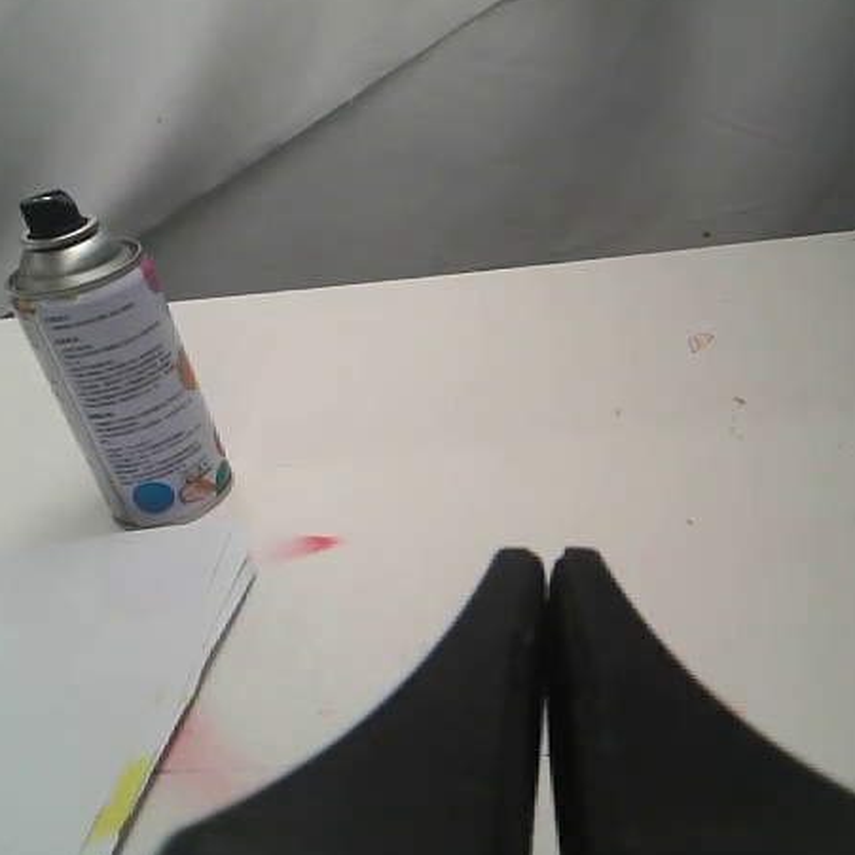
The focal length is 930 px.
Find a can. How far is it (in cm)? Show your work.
Location: (120, 376)
Opposite edges: (37, 195), (195, 521)
Span in pixels = sqrt((195 - 37)^2 + (521 - 195)^2) = 362 px
Real span: about 16.6 cm
Distance = focal length * real span / span in pixels = 930 * 16.6 / 362 = 42.6 cm
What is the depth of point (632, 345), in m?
0.560
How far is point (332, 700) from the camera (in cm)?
35.8
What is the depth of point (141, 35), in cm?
83.6
